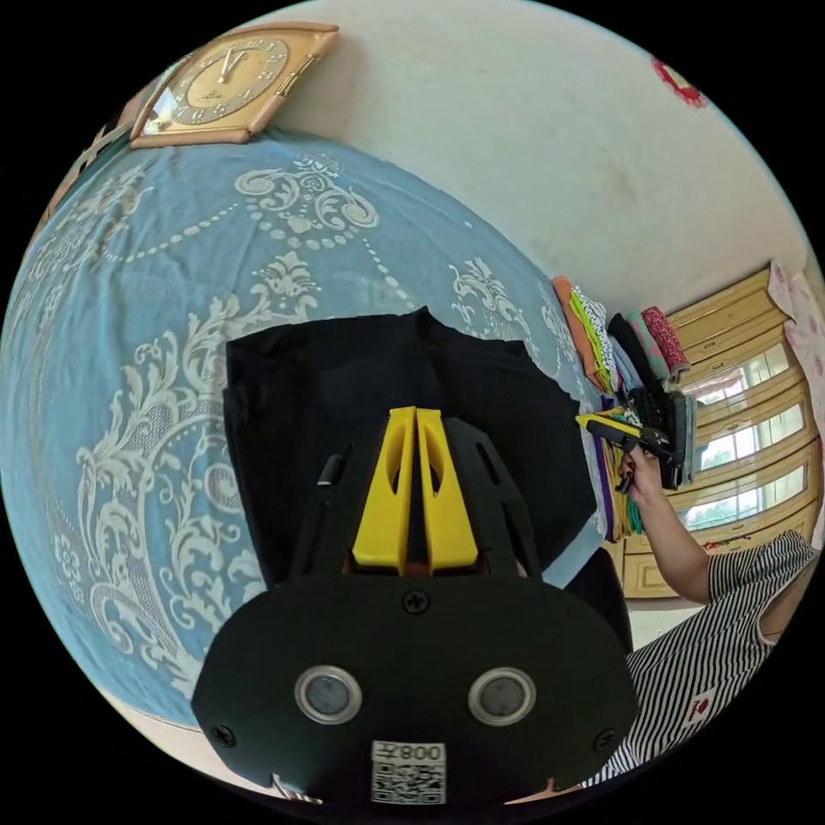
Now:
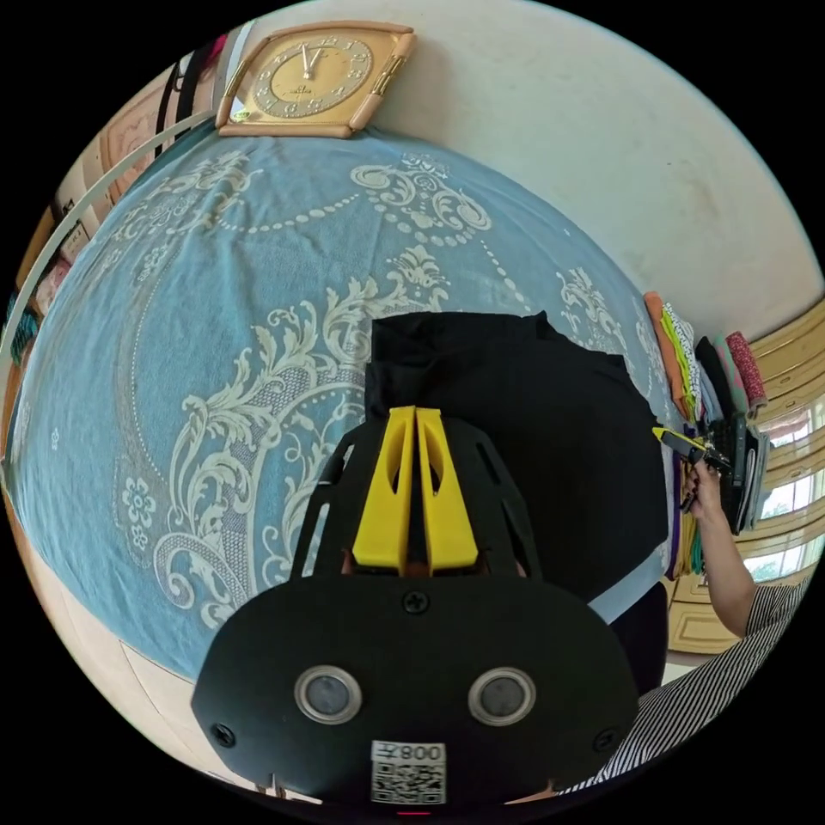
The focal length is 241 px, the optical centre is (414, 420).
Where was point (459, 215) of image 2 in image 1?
[343, 214]
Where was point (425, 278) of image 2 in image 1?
[293, 286]
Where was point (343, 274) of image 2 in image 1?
[205, 295]
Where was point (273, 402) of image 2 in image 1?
[143, 444]
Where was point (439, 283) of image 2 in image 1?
[308, 290]
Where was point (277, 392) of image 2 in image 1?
[145, 433]
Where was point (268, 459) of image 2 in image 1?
[147, 503]
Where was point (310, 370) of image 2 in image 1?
[172, 406]
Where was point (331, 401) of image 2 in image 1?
[193, 436]
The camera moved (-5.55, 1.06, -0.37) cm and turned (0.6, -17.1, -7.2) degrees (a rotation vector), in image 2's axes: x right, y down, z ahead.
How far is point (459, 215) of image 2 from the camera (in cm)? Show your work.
Same point in image 1: (343, 214)
Lens distortion: too large to triangulate
Depth ~ 30.6 cm
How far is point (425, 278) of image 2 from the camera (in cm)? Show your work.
Same point in image 1: (293, 286)
Lens distortion: too large to triangulate
Depth ~ 25.0 cm
